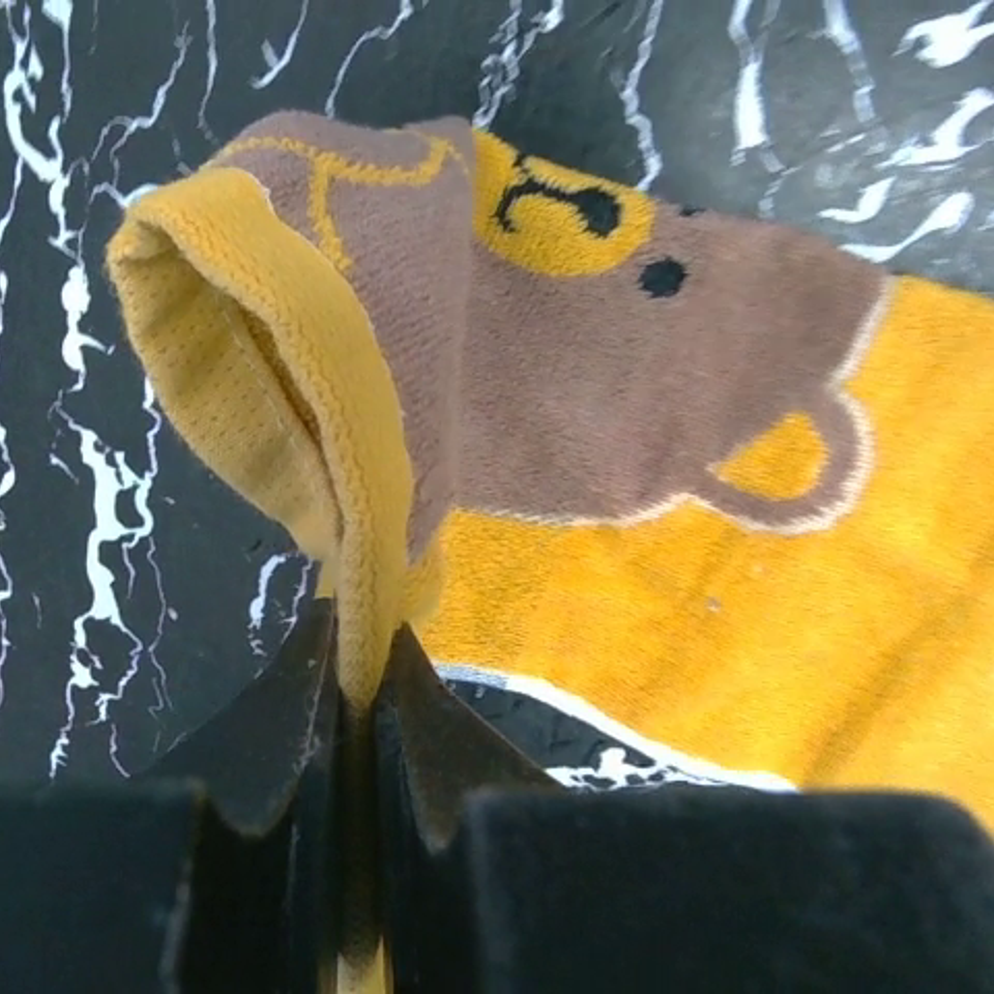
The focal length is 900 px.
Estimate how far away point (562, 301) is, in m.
0.212
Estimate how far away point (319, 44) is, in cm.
20.9
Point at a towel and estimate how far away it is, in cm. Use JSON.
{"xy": [746, 487], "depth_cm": 21.7}
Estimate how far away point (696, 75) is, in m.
0.191
